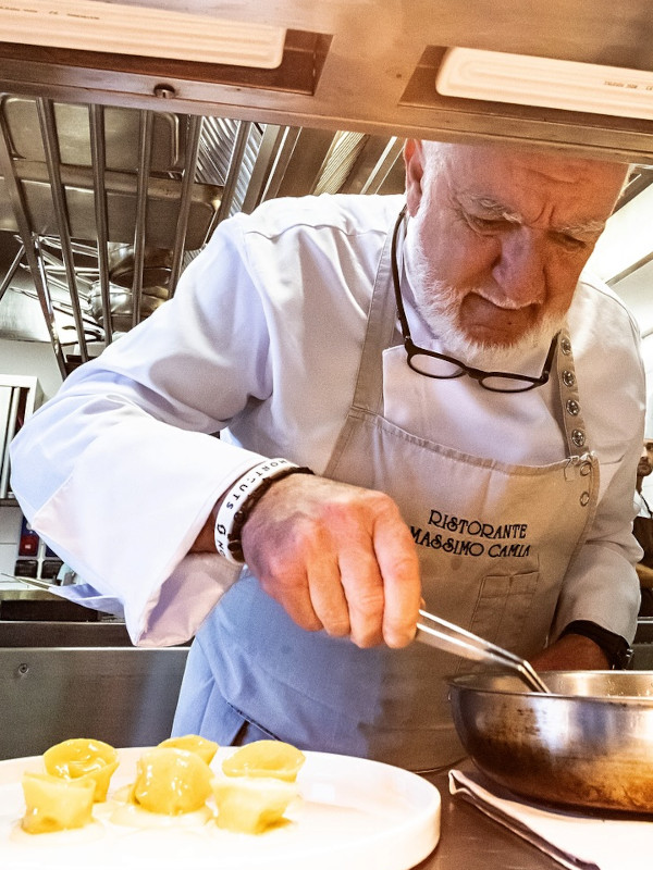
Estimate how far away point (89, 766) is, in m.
0.58
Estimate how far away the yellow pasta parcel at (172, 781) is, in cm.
57.1
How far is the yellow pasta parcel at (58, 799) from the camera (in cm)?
52.1
